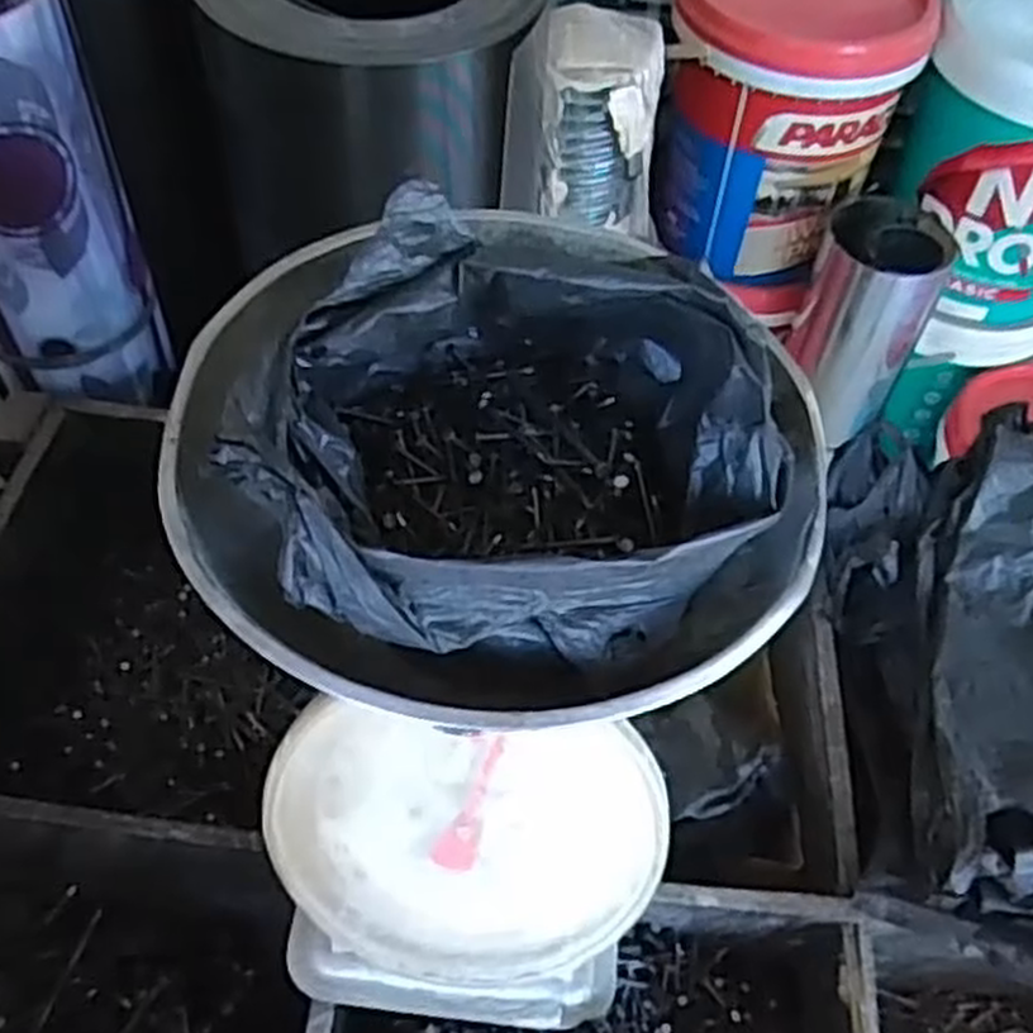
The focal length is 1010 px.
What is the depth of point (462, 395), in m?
0.315
